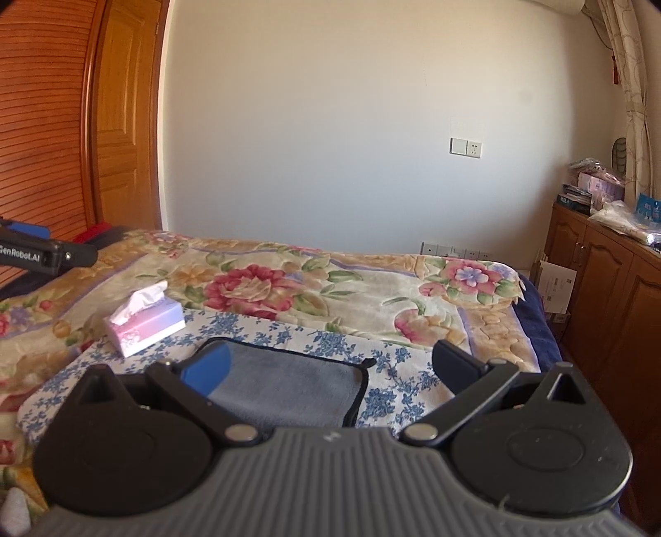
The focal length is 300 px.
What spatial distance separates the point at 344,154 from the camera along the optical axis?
1.55m

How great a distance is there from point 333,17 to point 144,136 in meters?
1.36

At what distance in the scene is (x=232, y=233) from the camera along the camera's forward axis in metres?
1.88

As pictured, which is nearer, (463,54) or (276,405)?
(276,405)

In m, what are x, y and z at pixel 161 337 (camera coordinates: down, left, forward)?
(0.129, 0.332, 0.517)

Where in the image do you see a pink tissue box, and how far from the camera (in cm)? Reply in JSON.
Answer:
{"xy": [145, 322], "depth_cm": 48.0}

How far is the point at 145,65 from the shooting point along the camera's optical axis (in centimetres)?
134.9

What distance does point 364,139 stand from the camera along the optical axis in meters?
1.50

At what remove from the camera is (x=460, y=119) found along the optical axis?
1348 mm

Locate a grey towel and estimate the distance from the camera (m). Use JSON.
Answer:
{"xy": [289, 384], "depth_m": 0.440}

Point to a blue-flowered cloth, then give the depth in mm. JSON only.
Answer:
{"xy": [322, 343], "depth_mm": 556}

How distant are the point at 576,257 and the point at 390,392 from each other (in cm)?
129.5

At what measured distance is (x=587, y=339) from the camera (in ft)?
3.07

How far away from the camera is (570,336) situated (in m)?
1.08

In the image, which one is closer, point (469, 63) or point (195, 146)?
point (469, 63)

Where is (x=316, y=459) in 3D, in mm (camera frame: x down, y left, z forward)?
(35, 3, 49)

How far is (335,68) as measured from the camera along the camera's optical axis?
1.37 metres

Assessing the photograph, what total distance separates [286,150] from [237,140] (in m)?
0.32

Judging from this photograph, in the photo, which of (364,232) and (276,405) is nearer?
(276,405)

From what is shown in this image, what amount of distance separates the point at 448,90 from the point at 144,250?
1565mm
